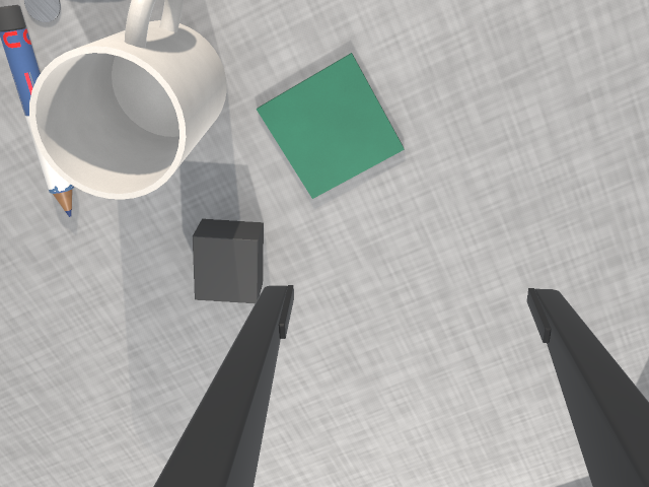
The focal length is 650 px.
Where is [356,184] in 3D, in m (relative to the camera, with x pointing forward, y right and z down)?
(0.437, 0.021, -0.040)

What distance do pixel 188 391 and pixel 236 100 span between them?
23.3 cm

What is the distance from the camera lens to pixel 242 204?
17.56 inches

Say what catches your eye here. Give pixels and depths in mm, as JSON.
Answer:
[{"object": "mug", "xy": [125, 107], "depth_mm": 417}, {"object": "block", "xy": [228, 261], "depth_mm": 431}, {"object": "tile", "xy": [331, 126], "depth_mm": 416}, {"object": "marker", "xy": [24, 82], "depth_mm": 402}, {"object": "coin", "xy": [44, 9], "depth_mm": 397}]

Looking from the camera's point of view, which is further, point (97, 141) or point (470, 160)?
point (470, 160)

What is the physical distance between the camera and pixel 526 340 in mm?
482

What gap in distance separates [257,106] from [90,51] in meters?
0.134

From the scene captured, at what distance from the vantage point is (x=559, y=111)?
1.346 feet

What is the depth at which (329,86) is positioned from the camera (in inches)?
15.97

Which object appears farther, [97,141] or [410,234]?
[410,234]

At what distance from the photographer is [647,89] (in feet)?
1.320

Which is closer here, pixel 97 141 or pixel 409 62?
pixel 97 141

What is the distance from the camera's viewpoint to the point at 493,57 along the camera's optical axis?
0.399m

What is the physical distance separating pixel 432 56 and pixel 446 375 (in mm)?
239

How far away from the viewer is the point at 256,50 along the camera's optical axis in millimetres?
403

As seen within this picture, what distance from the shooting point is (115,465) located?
0.548 meters

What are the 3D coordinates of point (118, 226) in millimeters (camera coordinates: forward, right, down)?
(457, -143, -12)

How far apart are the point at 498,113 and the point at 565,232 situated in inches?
3.89
